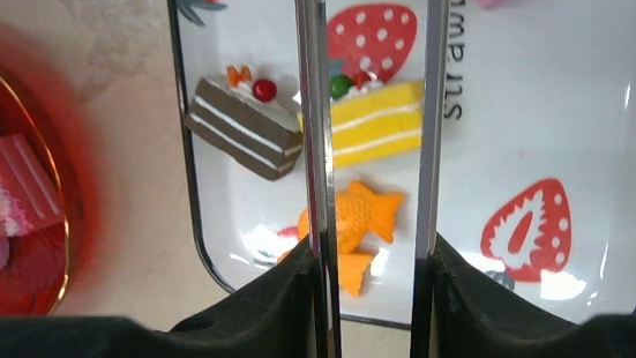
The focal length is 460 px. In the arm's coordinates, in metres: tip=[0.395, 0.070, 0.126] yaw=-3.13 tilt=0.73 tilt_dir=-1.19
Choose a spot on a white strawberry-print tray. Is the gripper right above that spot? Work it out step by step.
White strawberry-print tray: at (560, 96)
Where the gripper would land: (434, 175)
Error right in the picture ≈ 0.062 m
Error up in the picture ≈ 0.043 m
Picture right, in the arm's axes = (cos(yaw), sin(yaw)) = (cos(-3.13), sin(-3.13)) = (-1.000, -0.012)
Picture up, in the arm's axes = (-sin(yaw), cos(yaw)) = (0.012, -1.000)
Move = error right · picture right + error up · picture up = 0.062 · (-1.000, -0.012) + 0.043 · (0.012, -1.000) = (-0.061, -0.044) m
Goal = tip + move = (0.395, 0.070) + (-0.061, -0.044) = (0.334, 0.026) m
Distance to move = √((-0.061)² + (-0.044)²) = 0.075 m
Lined up (within 0.02 m)? 0.075 ≥ 0.02, so no
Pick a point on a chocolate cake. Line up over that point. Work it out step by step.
Chocolate cake: at (255, 131)
Where the gripper would land: (434, 175)
Error right in the picture ≈ -0.094 m
Error up in the picture ≈ 0.025 m
Picture right, in the arm's axes = (cos(yaw), sin(yaw)) = (cos(-3.13), sin(-3.13)) = (-1.000, -0.012)
Picture up, in the arm's axes = (-sin(yaw), cos(yaw)) = (0.012, -1.000)
Move = error right · picture right + error up · picture up = -0.094 · (-1.000, -0.012) + 0.025 · (0.012, -1.000) = (0.094, -0.024) m
Goal = tip + move = (0.395, 0.070) + (0.094, -0.024) = (0.489, 0.046) m
Distance to move = √(0.094² + (-0.024)²) = 0.097 m
Lined up before the move (within 0.02 m)? 0.097 ≥ 0.02, so no
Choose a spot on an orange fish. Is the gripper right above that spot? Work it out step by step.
Orange fish: at (365, 211)
Where the gripper would land: (434, 175)
Error right in the picture ≈ -0.036 m
Error up in the picture ≈ -0.020 m
Picture right, in the arm's axes = (cos(yaw), sin(yaw)) = (cos(-3.13), sin(-3.13)) = (-1.000, -0.012)
Picture up, in the arm's axes = (-sin(yaw), cos(yaw)) = (0.012, -1.000)
Move = error right · picture right + error up · picture up = -0.036 · (-1.000, -0.012) + (-0.020) · (0.012, -1.000) = (0.036, 0.020) m
Goal = tip + move = (0.395, 0.070) + (0.036, 0.020) = (0.431, 0.090) m
Distance to move = √(0.036² + 0.020²) = 0.041 m
Lined up (within 0.02 m)? 0.041 ≥ 0.02, so no
